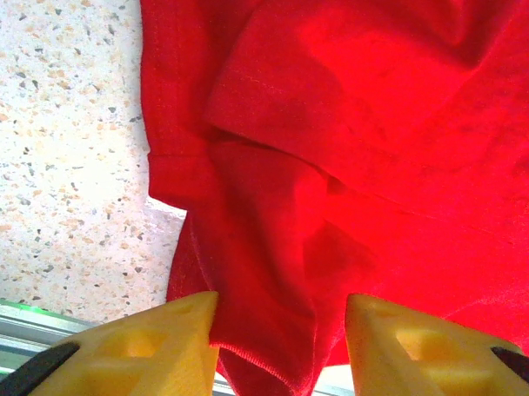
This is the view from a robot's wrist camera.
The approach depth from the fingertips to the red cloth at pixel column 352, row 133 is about 0.072 m.
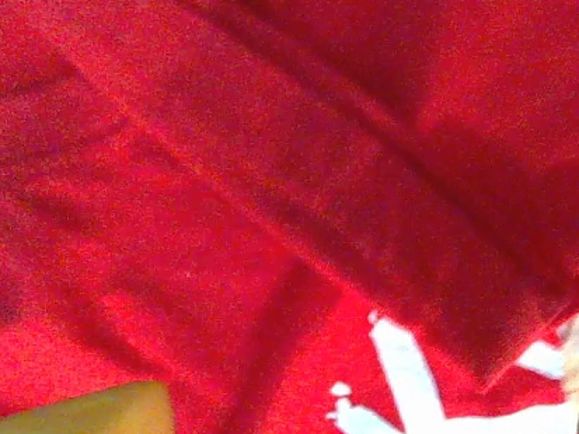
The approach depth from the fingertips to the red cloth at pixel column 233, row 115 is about 0.066 m.
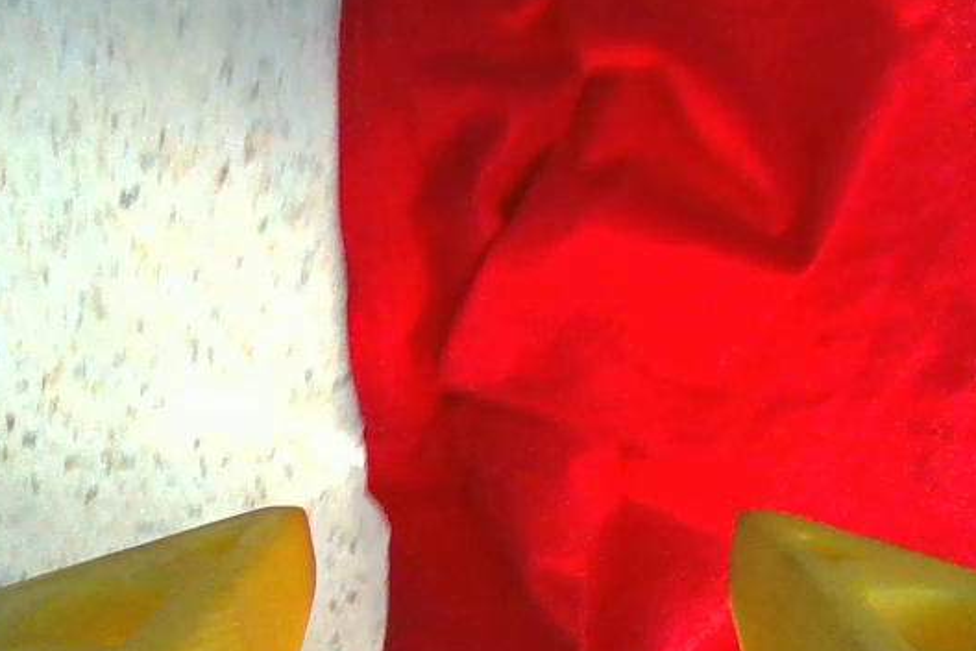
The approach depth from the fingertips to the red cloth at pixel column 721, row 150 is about 0.135 m.
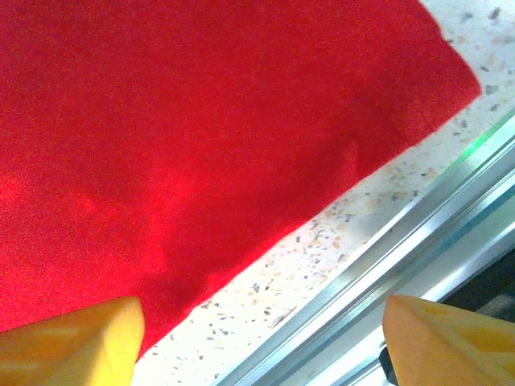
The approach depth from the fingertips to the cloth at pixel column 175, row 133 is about 0.020 m.
